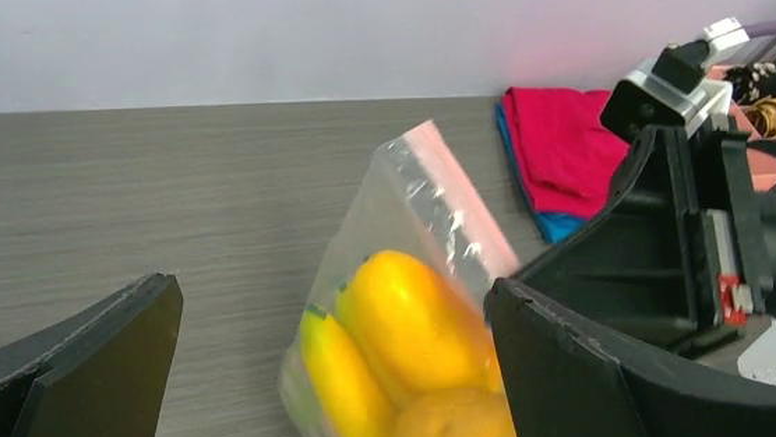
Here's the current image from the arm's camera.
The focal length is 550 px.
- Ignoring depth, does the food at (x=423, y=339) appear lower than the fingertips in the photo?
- Yes.
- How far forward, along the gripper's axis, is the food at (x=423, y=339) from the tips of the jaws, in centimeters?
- Roughly 3.0 cm.
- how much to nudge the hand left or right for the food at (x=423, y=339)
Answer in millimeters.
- 37 mm right.
